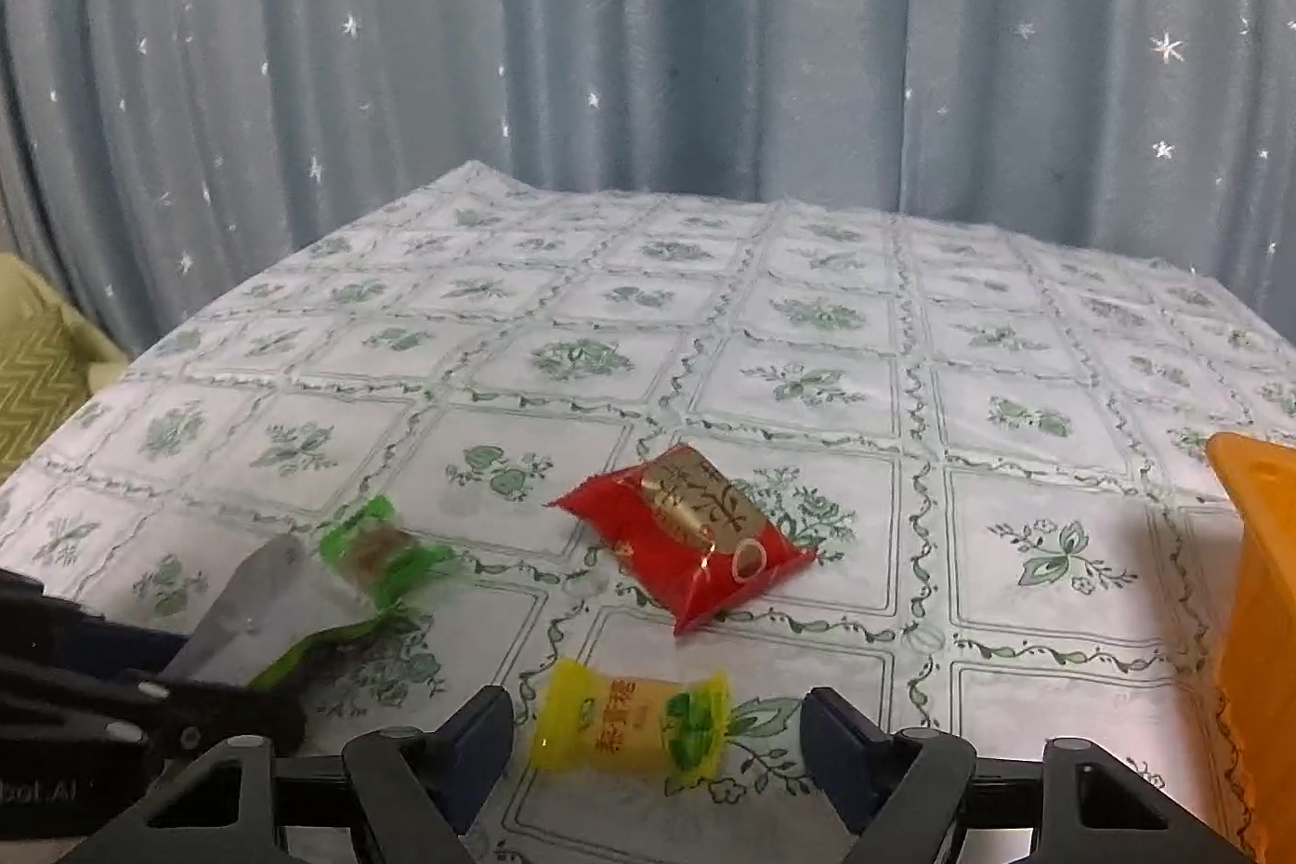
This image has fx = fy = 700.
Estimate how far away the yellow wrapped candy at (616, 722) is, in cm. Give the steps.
Physical span: about 4.6 cm
Endpoints: (537, 715), (727, 732)
Apparent span = sqrt((727 - 537)^2 + (732 - 715)^2) = 191 px
Depth = focal length * physical span / apparent span = 700 * 4.6 / 191 = 16.9 cm
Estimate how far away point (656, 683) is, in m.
0.17
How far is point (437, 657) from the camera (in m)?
0.19
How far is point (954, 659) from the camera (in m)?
0.18
